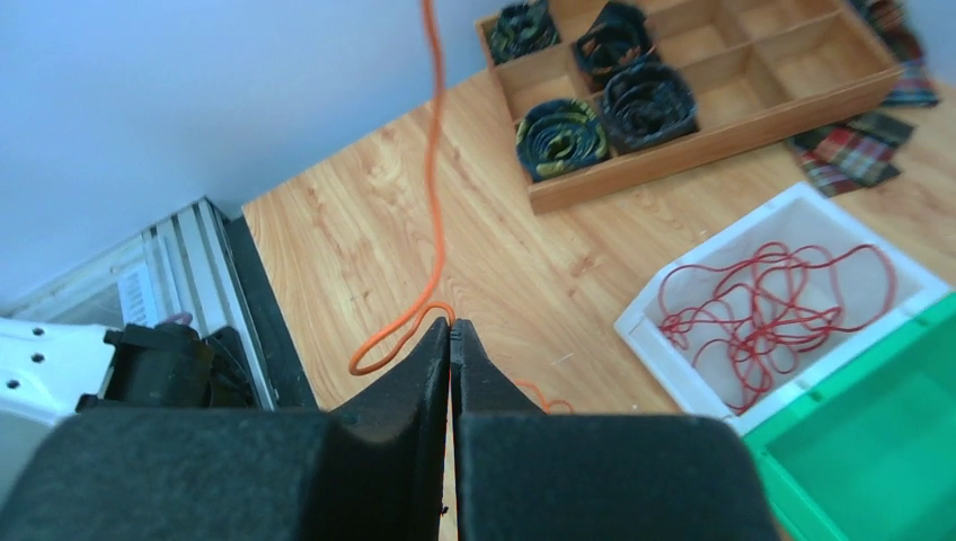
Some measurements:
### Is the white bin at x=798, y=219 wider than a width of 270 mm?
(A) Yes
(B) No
B

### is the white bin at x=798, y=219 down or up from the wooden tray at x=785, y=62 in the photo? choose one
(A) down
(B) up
A

